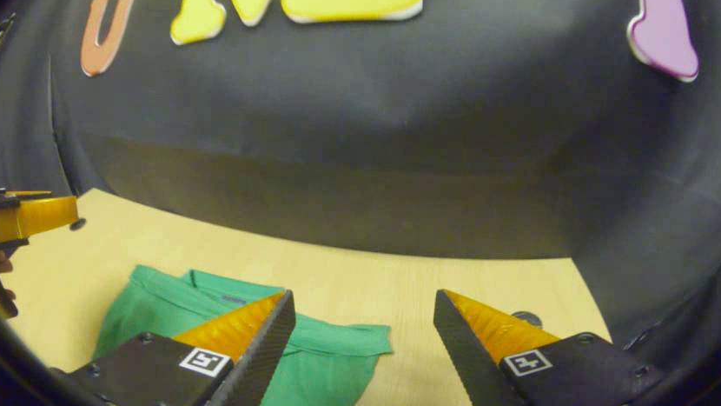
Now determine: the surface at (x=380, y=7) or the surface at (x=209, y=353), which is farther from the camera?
surface at (x=380, y=7)
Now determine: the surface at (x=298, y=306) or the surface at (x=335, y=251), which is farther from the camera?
surface at (x=335, y=251)
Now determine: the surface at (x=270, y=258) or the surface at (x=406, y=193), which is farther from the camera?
surface at (x=270, y=258)
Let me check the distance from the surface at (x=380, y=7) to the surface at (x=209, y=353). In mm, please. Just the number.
305
